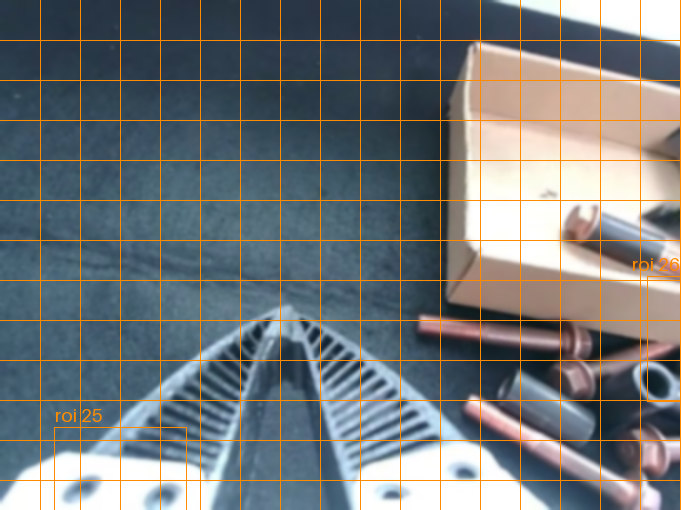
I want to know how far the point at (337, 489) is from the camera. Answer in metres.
0.084 meters

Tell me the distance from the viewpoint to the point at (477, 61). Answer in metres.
0.285 meters

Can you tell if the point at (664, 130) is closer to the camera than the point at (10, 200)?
Nope

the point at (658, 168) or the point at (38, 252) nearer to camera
The point at (38, 252)

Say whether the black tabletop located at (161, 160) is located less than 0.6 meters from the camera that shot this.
Yep

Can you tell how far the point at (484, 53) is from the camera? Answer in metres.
0.282 meters

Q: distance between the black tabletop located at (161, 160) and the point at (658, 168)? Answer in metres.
0.294 meters

